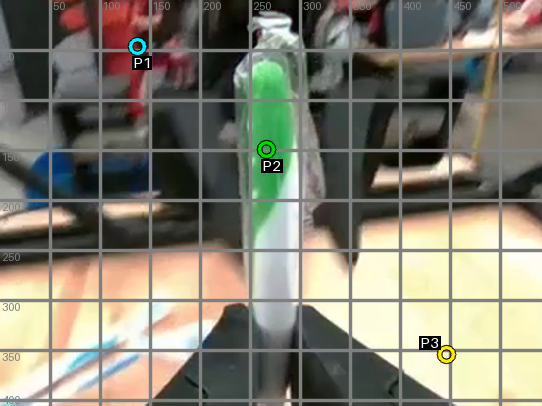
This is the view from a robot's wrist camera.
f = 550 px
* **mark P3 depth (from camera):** 0.47 meters
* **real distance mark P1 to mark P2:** 2.42 meters
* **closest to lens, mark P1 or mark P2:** Mark P2
